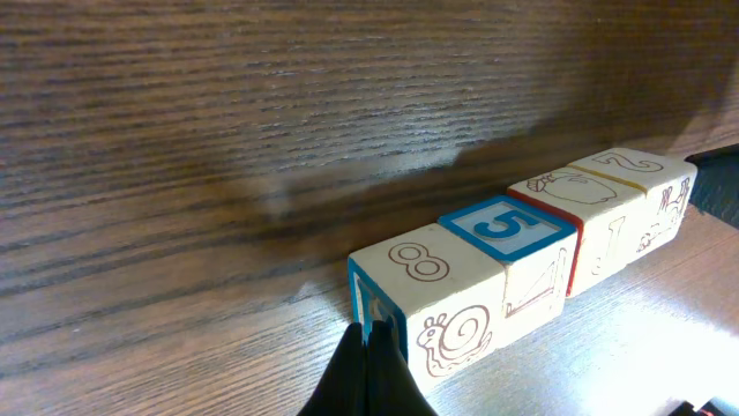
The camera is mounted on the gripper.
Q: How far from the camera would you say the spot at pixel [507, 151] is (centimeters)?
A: 12.3
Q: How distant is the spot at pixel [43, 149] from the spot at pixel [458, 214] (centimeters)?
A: 10.1
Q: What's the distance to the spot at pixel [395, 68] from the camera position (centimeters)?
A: 9.3
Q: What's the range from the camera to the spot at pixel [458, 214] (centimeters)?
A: 11.8
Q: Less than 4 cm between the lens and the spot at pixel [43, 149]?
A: No
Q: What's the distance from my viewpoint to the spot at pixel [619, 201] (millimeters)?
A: 113
